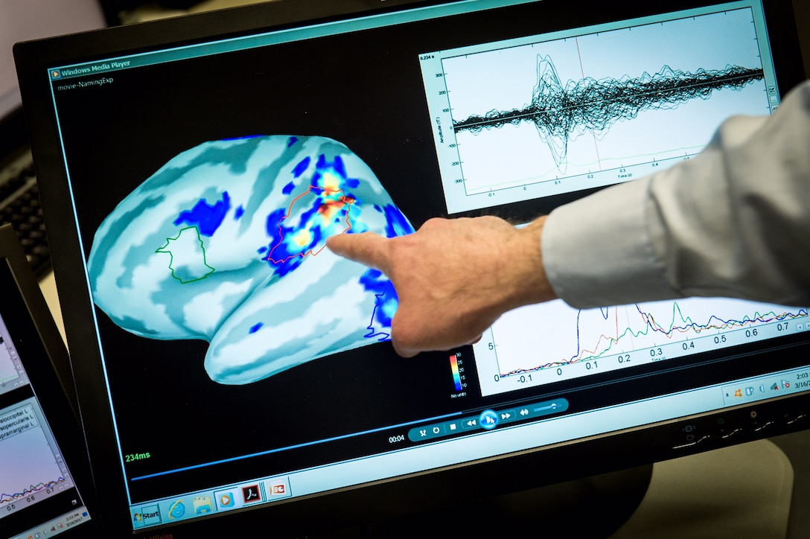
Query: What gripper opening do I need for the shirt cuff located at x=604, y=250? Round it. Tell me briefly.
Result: 3 inches, roughly.
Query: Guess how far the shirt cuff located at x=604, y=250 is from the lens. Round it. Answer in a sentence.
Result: The shirt cuff located at x=604, y=250 sits about 26 inches away.
